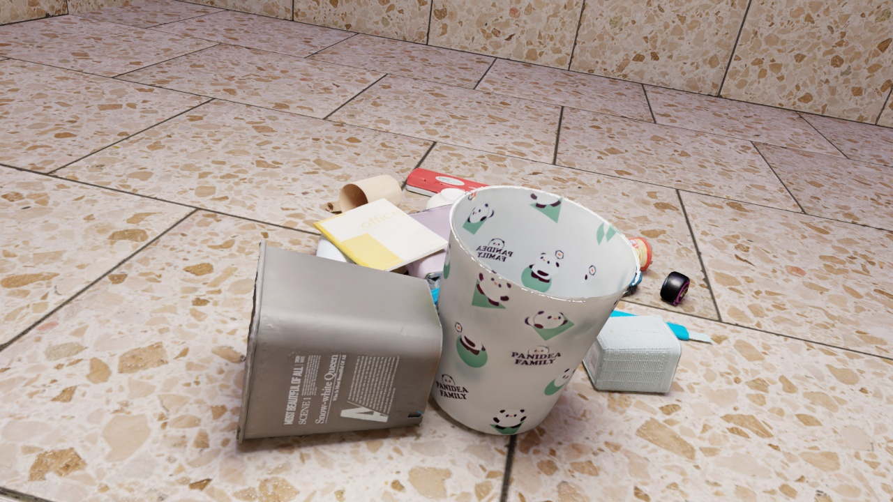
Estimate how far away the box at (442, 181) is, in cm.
146.3
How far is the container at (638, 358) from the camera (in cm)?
93.7
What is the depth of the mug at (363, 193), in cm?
131.1
